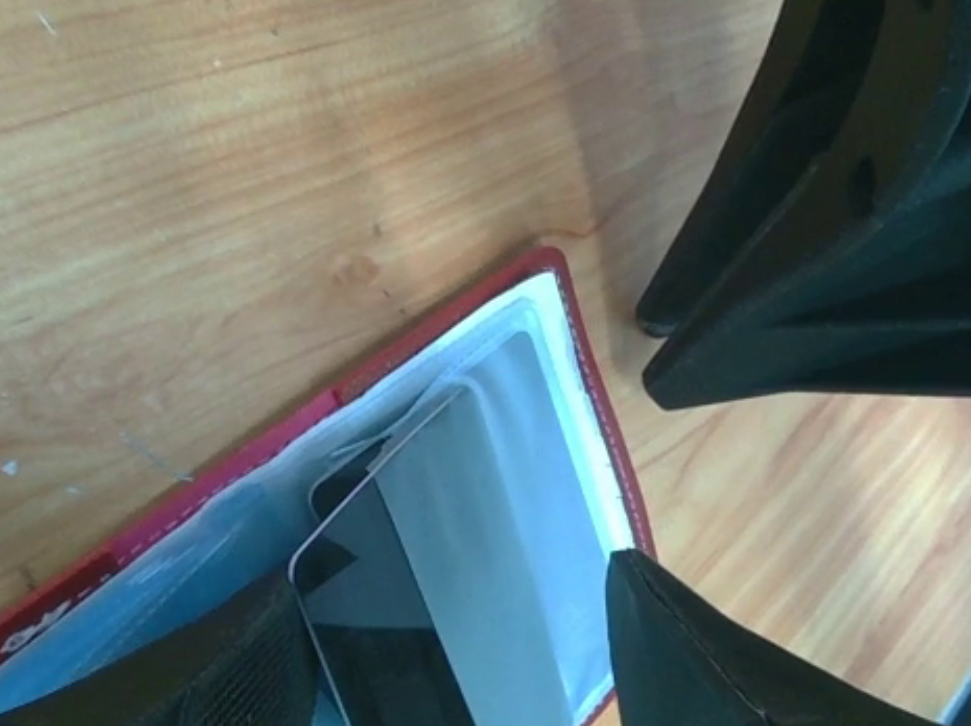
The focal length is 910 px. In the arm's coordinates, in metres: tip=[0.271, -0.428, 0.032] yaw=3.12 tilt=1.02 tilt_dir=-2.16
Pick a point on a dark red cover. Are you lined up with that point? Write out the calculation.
Dark red cover: pixel (537, 261)
Going straight down, the gripper lands at: (409, 548)
Error right in the picture: about 0.035 m
Error up in the picture: about 0.055 m
Picture right, in the arm's axes = (cos(yaw), sin(yaw)) = (cos(3.12), sin(3.12)) = (-1.000, 0.022)
Picture up, in the arm's axes = (-sin(yaw), cos(yaw)) = (-0.022, -1.000)
Move = error right * picture right + error up * picture up = 0.035 * (-1.000, 0.022) + 0.055 * (-0.022, -1.000) = (-0.036, -0.054) m
Target = tip + move = (0.271, -0.428) + (-0.036, -0.054) = (0.235, -0.482) m
Length of the move = sqrt((-0.036)^2 + (-0.054)^2) = 0.065 m
Lined up (within 0.02 m)? 0.065 >= 0.02, so no
